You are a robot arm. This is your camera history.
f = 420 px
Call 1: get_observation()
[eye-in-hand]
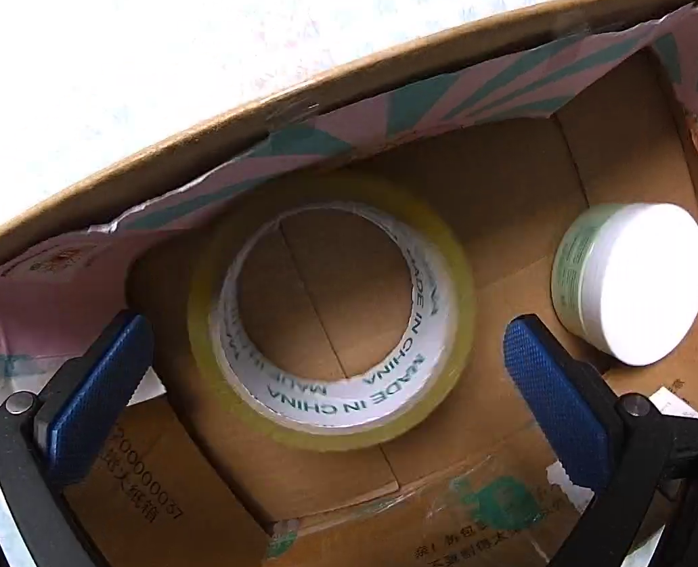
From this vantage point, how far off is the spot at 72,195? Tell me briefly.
6.8 centimetres.
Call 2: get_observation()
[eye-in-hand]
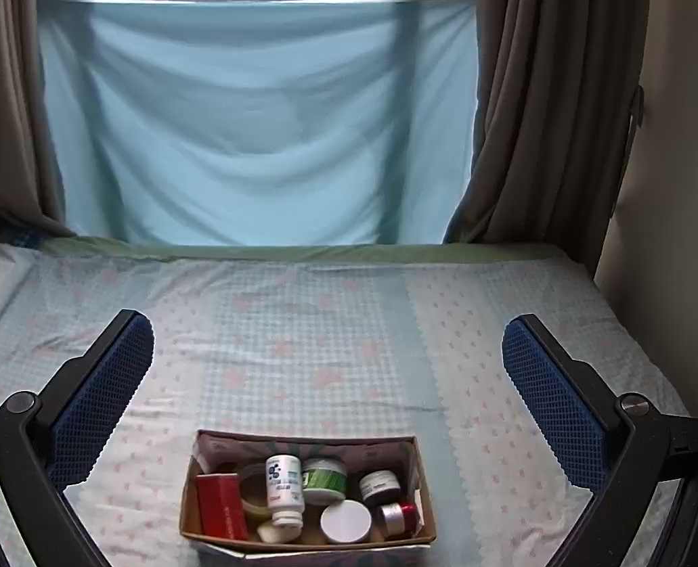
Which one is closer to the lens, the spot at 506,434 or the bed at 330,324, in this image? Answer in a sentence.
The spot at 506,434 is the nearer one.
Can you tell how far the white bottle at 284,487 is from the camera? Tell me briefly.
About 51.0 centimetres.
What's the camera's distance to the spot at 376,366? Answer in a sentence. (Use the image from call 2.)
I'd estimate 79.1 centimetres.
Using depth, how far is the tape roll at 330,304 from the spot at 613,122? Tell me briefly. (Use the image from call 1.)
~16.0 centimetres
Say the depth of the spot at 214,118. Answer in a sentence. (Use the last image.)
I'd say 103.5 centimetres.
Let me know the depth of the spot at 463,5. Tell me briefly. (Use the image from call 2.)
90.0 centimetres or so.
